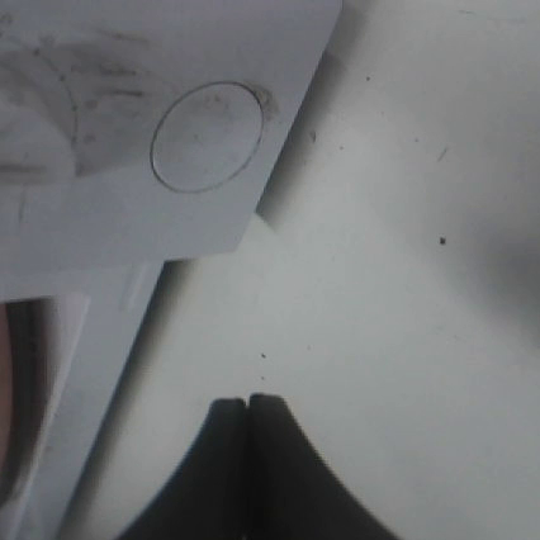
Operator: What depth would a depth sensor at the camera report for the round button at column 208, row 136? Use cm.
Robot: 17.3 centimetres
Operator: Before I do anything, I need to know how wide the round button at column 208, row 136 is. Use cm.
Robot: 3.4 centimetres
